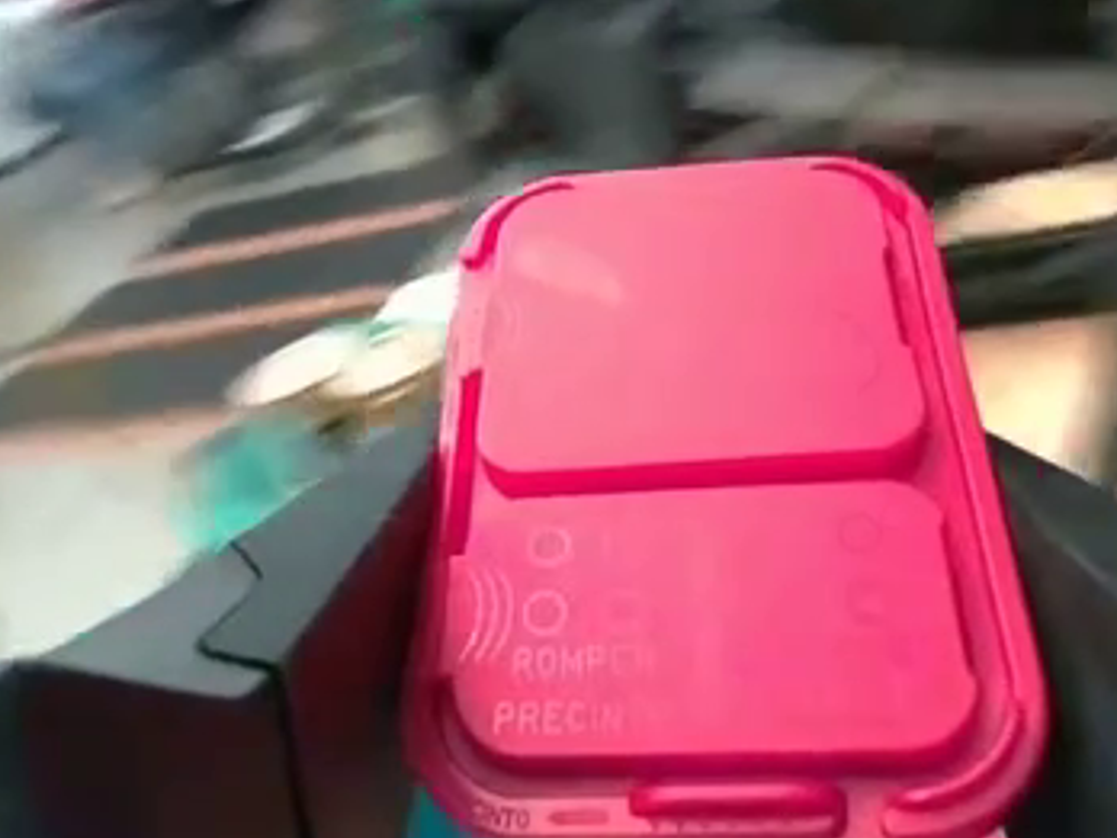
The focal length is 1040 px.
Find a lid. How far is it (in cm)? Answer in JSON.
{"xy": [727, 637], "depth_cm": 7.6}
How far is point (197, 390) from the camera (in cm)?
279.7
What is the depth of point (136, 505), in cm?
237.5
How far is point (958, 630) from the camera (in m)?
0.074
